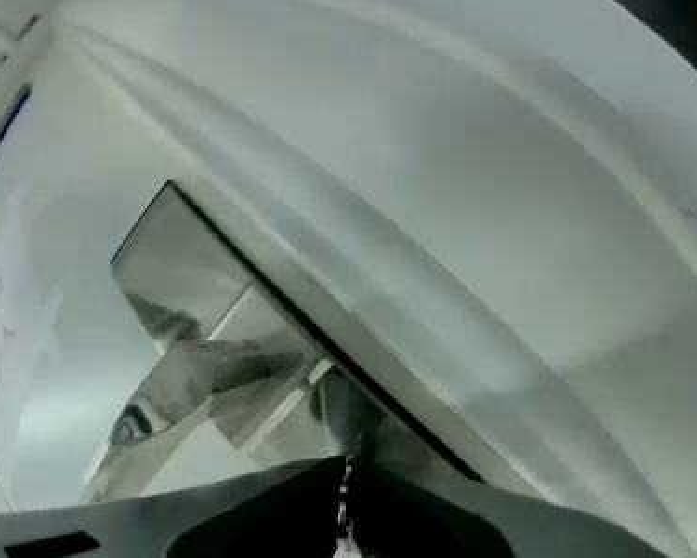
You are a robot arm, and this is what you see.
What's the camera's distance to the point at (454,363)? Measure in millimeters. Depth: 97 mm.
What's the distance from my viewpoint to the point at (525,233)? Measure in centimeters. 8.7 cm.
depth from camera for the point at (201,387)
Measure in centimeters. Maybe 7.7 cm.
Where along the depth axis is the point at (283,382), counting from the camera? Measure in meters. 0.120 m or so.
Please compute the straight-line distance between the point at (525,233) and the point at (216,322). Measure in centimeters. It's about 14.4 cm.
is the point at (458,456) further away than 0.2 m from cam No.
